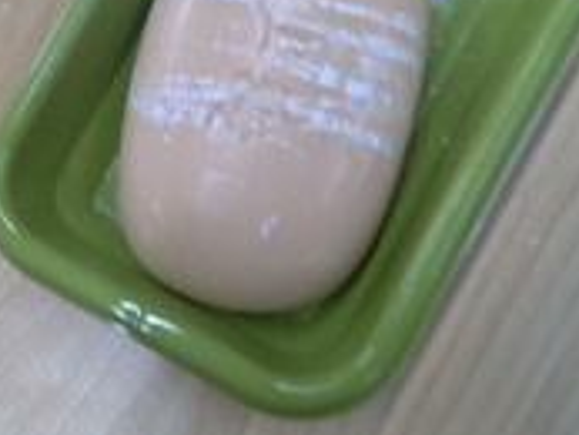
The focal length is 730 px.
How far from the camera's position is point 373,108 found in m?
0.14

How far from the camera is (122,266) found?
152mm

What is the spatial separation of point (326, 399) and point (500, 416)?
0.05m

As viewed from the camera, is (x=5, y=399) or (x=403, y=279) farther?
(x=5, y=399)

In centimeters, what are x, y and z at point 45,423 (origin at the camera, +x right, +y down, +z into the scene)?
(-5.9, 5.0, 16.9)

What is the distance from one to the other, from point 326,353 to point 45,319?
0.07 meters

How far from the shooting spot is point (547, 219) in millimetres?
173

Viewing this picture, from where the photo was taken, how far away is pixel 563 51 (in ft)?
0.47

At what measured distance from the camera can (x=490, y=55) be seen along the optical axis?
0.529ft

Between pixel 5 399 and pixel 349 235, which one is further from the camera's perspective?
pixel 5 399

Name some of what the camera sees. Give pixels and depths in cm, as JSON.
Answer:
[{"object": "green soap dish", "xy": [61, 202], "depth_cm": 15.8}]

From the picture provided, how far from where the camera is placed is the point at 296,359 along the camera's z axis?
0.14 meters

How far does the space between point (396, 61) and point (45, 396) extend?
0.11m

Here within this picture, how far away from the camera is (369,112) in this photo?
0.462 feet

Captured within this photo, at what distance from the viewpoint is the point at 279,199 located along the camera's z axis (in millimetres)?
138

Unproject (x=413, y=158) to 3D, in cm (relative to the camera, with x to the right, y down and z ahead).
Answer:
(2.6, -1.2, 16.2)
